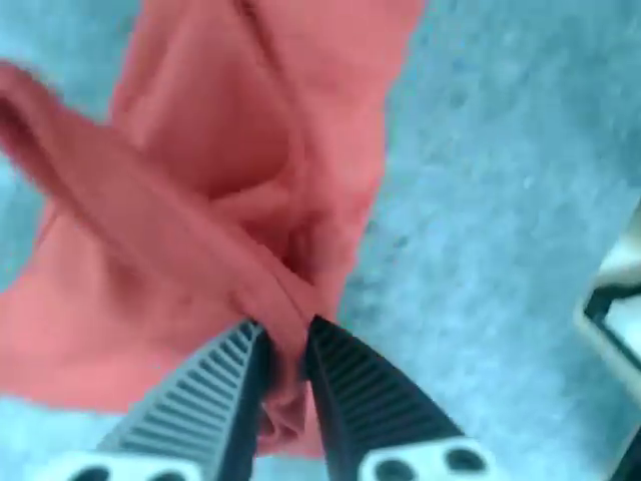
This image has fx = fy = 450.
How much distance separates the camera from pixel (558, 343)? Roughly 20.1cm.
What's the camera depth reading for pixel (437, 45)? Depth: 16.4cm.
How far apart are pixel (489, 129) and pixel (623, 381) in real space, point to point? About 13.3cm apart.
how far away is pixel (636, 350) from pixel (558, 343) The distance is about 3.0cm.
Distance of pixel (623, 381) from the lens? It's roughly 20.6cm from the lens.
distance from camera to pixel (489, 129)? It's 17.2cm away.
